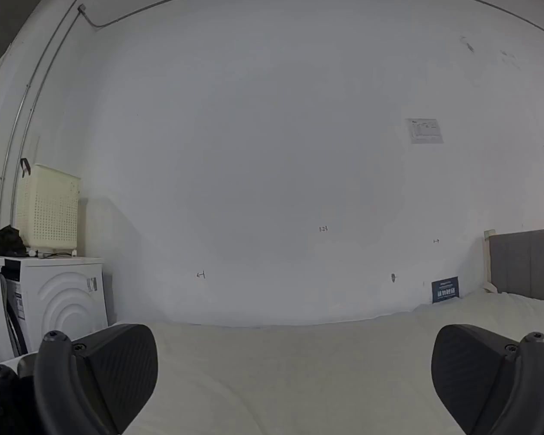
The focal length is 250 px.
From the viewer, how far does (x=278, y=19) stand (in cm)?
142.4

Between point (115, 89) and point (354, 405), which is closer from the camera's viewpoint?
point (354, 405)

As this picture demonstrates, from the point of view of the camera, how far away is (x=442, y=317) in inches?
32.23

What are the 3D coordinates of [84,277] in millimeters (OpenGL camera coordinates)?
(-992, -324, -1042)

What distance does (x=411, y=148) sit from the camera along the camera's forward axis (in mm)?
1193

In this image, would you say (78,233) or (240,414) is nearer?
(240,414)

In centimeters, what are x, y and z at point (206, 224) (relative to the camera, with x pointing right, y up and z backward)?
(-35.0, -4.0, -128.4)

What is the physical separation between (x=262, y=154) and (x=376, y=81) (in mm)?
851

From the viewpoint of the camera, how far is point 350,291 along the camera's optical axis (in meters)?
1.144

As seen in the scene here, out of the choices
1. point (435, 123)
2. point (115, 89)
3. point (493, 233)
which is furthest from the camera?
point (115, 89)

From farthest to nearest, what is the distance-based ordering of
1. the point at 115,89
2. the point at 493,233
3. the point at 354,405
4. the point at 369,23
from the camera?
the point at 115,89, the point at 369,23, the point at 493,233, the point at 354,405

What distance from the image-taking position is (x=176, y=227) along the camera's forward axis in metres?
1.307

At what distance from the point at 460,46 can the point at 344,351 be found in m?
2.245

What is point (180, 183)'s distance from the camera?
4.384ft

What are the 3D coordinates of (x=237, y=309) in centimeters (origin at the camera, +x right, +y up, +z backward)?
(-18.1, -47.3, -120.3)

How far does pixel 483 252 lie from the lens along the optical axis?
1049 millimetres

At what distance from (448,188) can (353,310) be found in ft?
2.813

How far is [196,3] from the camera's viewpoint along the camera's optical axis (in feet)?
5.152

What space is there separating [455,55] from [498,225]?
1295mm

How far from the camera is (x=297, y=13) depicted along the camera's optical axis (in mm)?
1414

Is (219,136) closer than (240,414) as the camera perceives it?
No

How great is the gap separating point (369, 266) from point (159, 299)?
3.767 feet

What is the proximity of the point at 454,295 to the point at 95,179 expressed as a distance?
2.371 metres
